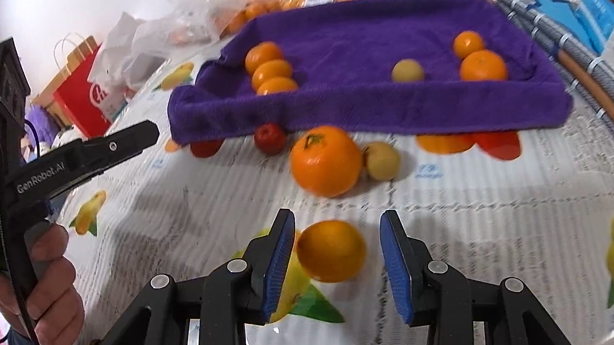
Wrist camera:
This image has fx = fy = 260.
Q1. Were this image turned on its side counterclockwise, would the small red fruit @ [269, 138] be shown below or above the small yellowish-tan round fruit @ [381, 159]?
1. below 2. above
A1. 1

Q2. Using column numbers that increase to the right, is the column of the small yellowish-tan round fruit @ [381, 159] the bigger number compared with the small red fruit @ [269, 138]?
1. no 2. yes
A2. 2

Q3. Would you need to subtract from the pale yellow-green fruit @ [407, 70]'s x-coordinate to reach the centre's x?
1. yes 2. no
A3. 1

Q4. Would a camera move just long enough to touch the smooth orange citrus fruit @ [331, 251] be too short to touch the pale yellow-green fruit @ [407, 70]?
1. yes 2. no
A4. 1

